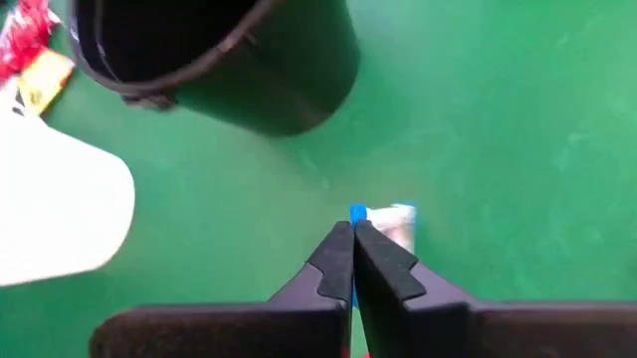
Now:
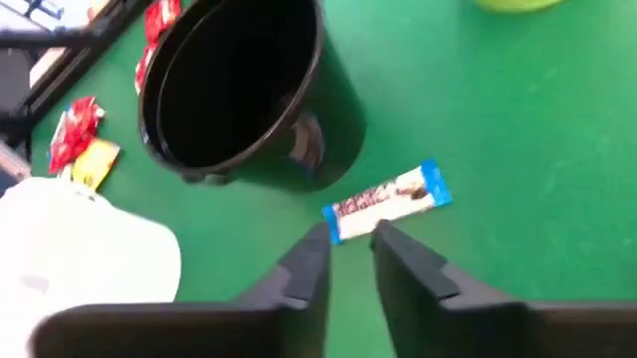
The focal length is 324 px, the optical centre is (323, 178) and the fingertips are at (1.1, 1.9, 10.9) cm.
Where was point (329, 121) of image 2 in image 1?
[308, 49]
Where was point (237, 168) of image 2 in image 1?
[183, 88]
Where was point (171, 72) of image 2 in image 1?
out of view
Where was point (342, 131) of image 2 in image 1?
[328, 66]
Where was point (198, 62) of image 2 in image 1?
out of view
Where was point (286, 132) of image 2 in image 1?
[249, 50]
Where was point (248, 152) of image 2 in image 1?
[198, 68]
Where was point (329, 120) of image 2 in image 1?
[308, 47]
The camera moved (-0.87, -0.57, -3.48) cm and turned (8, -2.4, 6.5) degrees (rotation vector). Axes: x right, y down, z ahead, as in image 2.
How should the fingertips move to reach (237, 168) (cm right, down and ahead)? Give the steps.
Match in image 1: (183, 88)
Lens distortion: small
With the camera's turn undone = (183, 88) rotated by (-8, 2.4, -6.5) degrees = (196, 151)
Disparity in x = 196 - 237 = -41 px
Pixels from centre = 196 - 323 = -127 px
Depth = (focal length * move right - pixels from centre * move ahead) / disparity = (324 * (-0.87) - (-127) * (-3.48)) / (-41) = (-281.88 - 441.96) / (-41) = -723.84 / (-41) = 17.7 cm
Right of the camera = (x - centre x) * depth / focal length = (237 - 323) * 17.7 / 324 = -4.7 cm
Down from the camera = (y - centre y) * depth / focal length = (168 - 178) * 17.7 / 324 = -0.5 cm
From the fingertips = (right, down, depth) - fingertips = (-4.7, -0.5, 17.7) - (1.1, 1.9, 10.9) = (-5.8, -2.4, 6.8) cm
Would closing now pinch that exact spot? no
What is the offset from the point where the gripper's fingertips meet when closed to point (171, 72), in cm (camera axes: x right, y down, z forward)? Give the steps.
Match in image 1: out of view, so can't triangulate
Depth by eye ≈ 24.6 cm
Right of the camera ≈ -11.6 cm
Down from the camera ≈ -8.2 cm
From the fingertips = (right, down, depth) - fingertips = (-11.6, -8.2, 24.6) - (1.1, 1.9, 10.9) = (-12.7, -10.1, 13.7) cm
Would closing now pinch that exact spot? no
